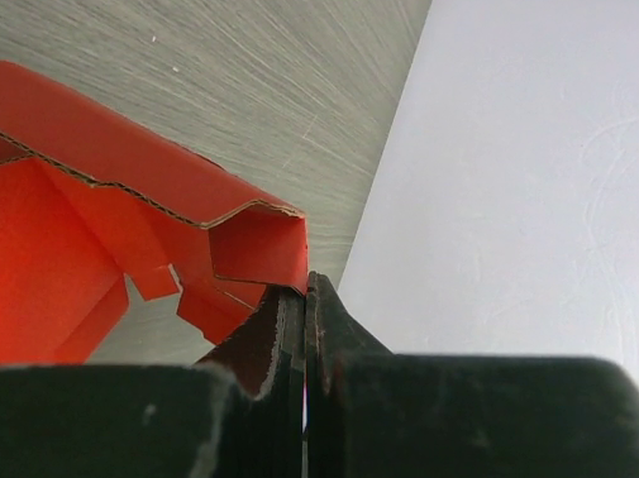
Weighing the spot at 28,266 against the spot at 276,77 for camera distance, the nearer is the spot at 28,266.
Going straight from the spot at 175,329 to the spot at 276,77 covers 7.2 inches.
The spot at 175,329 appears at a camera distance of 12.8 inches.
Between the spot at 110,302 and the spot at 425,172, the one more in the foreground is the spot at 110,302.
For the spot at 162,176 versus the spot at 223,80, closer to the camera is the spot at 162,176.
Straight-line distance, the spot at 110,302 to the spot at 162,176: 5.5 inches.
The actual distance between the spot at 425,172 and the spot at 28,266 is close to 21.4 inches.
